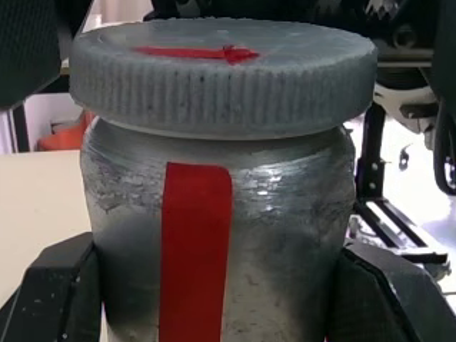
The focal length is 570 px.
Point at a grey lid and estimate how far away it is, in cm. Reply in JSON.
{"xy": [309, 79], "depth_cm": 7.0}
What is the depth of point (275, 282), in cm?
7.9
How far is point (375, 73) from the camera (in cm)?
8.1
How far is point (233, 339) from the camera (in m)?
0.082
